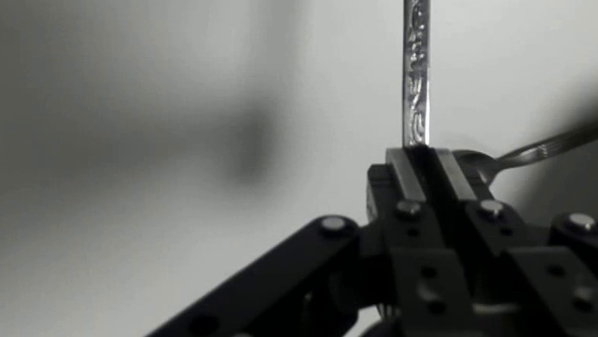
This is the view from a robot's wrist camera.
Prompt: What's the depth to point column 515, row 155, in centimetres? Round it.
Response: It's roughly 27 cm from the lens.

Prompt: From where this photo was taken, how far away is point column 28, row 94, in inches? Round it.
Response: 9 in.

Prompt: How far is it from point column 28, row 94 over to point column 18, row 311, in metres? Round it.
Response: ~0.11 m

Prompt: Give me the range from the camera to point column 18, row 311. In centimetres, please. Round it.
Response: About 27 cm.

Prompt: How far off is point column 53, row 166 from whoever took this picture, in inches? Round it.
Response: Roughly 10 in from the viewpoint.

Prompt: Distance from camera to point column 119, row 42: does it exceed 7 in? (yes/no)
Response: yes

